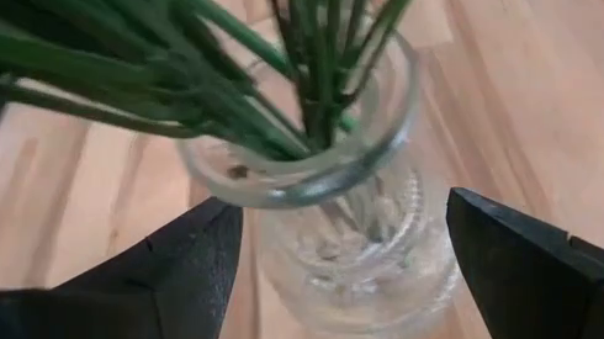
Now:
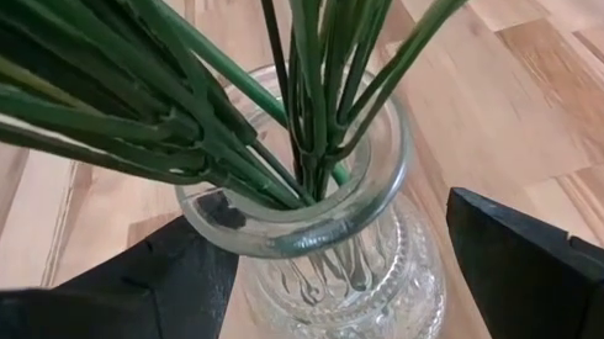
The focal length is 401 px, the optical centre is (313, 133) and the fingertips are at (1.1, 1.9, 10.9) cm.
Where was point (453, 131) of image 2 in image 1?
[524, 78]
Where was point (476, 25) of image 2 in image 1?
out of view
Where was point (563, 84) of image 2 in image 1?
out of view
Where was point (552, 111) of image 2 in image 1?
out of view
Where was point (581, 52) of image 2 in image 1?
out of view
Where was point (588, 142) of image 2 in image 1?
out of view
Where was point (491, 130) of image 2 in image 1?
[568, 78]
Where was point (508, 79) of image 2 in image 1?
[592, 24]
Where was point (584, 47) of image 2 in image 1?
out of view
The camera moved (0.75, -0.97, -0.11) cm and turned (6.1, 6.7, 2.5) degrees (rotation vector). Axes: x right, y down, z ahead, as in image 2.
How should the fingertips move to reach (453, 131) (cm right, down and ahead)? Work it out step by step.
Match in image 1: (524, 78)
Lens distortion: small
Without the rotation = (524, 78) rotated by (-6.1, -6.7, -2.5) degrees = (464, 115)
Parallax in y = 115 − 131 = -16 px
Pixels from centre = 115 − 133 = -18 px
Depth = (focal length × move down − pixels from centre × move ahead) ÷ parallax = (401 × (-0.97) − (-18) × (-0.11)) ÷ (-16) = (-388.97 − 1.98) ÷ (-16) = -390.95 ÷ (-16) = 24.4 cm
Right of the camera = (x − centre x) × depth ÷ focal length = (453 − 313) × 24.4 ÷ 401 = 8.5 cm
Down from the camera = (y − centre y) × depth ÷ focal length = (131 − 133) × 24.4 ÷ 401 = -0.1 cm
From the fingertips = (right, down, depth) − fingertips = (8.5, -0.1, 24.4) − (1.1, 1.9, 10.9) = (7.4, -2.0, 13.5) cm
Would closing now pinch that exact spot? no
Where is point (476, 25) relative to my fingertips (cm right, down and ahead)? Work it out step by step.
Match in image 1: out of view, so can't triangulate
Depth by eye ≈ 29.0 cm
Right of the camera = (x − centre x) × depth ÷ focal length = (476 − 313) × 29.0 ÷ 401 = 11.8 cm
Down from the camera = (y − centre y) × depth ÷ focal length = (25 − 133) × 29.0 ÷ 401 = -7.8 cm
From the fingertips = (right, down, depth) − fingertips = (11.8, -7.8, 29.0) − (1.1, 1.9, 10.9) = (10.7, -9.7, 18.1) cm
Would closing now pinch that exact spot? no
